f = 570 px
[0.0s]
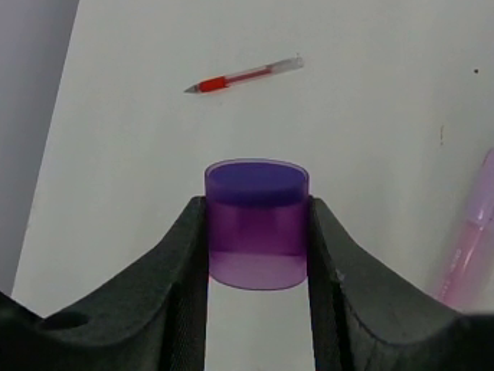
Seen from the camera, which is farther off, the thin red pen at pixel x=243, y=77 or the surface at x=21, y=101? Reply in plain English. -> Ranking the thin red pen at pixel x=243, y=77 and the surface at x=21, y=101 by depth, the farther comes out as the surface at x=21, y=101.
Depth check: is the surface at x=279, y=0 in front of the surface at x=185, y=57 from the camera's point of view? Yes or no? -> yes
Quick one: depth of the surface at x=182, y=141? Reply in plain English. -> The estimated depth of the surface at x=182, y=141 from the camera is 525 mm.
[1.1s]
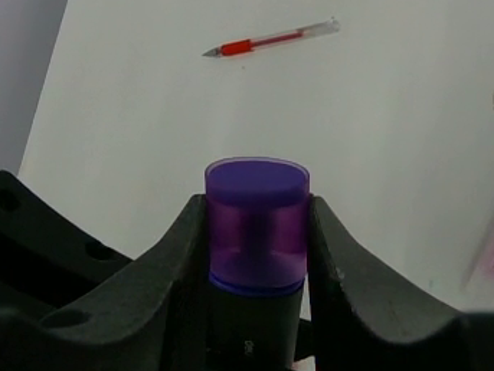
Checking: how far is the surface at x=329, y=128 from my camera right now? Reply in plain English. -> The surface at x=329, y=128 has a depth from the camera of 409 mm.
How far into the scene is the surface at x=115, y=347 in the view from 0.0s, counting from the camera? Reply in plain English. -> The surface at x=115, y=347 in the view from 0.0s sits 55 mm from the camera.
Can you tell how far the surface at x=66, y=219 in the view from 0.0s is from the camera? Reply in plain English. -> The estimated depth of the surface at x=66, y=219 in the view from 0.0s from the camera is 639 mm.
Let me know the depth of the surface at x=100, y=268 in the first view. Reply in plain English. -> The camera sees the surface at x=100, y=268 in the first view at a depth of 577 mm.
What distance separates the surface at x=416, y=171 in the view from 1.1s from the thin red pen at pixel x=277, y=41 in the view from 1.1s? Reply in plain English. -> The straight-line distance between the surface at x=416, y=171 in the view from 1.1s and the thin red pen at pixel x=277, y=41 in the view from 1.1s is 168 mm.
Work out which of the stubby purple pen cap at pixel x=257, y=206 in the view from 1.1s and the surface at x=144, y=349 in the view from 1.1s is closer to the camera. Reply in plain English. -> Out of the stubby purple pen cap at pixel x=257, y=206 in the view from 1.1s and the surface at x=144, y=349 in the view from 1.1s, closest to the camera is the surface at x=144, y=349 in the view from 1.1s.
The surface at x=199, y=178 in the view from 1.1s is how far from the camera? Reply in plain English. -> The surface at x=199, y=178 in the view from 1.1s is at a depth of 479 mm.
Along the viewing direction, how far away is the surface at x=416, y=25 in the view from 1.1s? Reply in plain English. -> The range from the camera to the surface at x=416, y=25 in the view from 1.1s is 381 mm.
